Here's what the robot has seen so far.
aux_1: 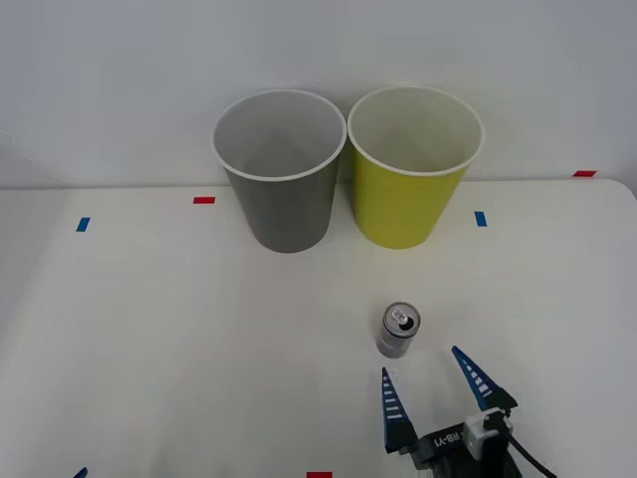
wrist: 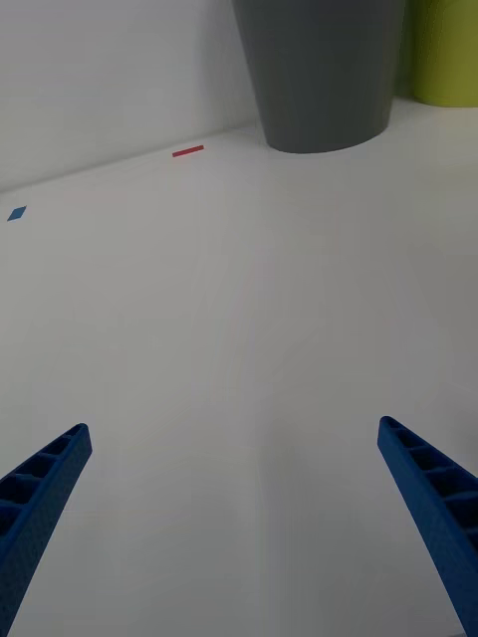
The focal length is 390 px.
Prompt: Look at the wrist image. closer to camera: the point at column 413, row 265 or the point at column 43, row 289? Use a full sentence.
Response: In the comparison between the point at column 413, row 265 and the point at column 43, row 289, the closer to the camera is the point at column 413, row 265.

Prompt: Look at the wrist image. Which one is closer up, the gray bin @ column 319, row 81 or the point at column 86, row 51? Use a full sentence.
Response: For the gray bin @ column 319, row 81 versus the point at column 86, row 51, closer to the camera is the gray bin @ column 319, row 81.

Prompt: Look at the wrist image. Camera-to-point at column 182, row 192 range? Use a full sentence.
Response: The point at column 182, row 192 lies at roughly 47.4 cm from the camera.

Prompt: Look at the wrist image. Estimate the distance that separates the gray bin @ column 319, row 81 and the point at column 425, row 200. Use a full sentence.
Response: The point at column 425, row 200 lies at a distance from the gray bin @ column 319, row 81 of about 18.2 cm.

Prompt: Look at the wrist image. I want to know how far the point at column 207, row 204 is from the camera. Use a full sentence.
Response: From the lens, the point at column 207, row 204 is about 43.5 cm away.

